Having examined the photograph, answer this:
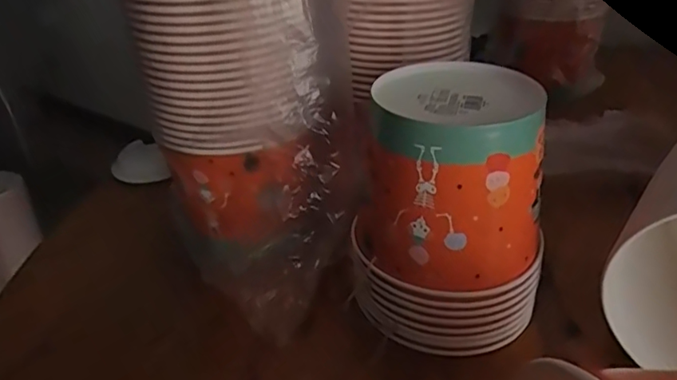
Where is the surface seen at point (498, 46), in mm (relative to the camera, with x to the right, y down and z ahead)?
(260, -233, 912)

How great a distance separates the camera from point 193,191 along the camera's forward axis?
0.536 metres

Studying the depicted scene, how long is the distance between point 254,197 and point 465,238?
213mm

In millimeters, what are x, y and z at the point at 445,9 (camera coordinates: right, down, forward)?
(100, -170, 530)

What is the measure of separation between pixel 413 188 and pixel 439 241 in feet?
0.144

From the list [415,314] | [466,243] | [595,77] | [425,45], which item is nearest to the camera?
[466,243]

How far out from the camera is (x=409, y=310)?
45.1 centimetres

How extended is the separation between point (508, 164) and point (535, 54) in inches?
21.56

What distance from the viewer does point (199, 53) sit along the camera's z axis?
0.431 m

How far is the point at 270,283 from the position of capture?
48.7 centimetres

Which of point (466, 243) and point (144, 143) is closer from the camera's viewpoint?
point (466, 243)

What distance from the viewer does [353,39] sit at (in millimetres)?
523

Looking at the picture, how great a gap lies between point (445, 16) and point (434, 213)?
228mm

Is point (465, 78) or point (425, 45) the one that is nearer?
point (465, 78)

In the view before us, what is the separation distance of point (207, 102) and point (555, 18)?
580mm

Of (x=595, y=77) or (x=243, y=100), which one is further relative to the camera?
(x=595, y=77)

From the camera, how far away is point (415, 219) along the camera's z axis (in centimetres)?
41.1

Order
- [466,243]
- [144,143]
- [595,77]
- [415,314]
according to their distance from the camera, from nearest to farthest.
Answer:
[466,243] → [415,314] → [144,143] → [595,77]

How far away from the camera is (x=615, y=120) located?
69.4 cm

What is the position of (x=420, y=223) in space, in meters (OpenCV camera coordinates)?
(0.060, 0.025, 0.410)

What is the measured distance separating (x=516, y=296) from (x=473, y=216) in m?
0.094

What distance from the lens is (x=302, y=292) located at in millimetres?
494

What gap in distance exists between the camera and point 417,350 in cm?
46.6
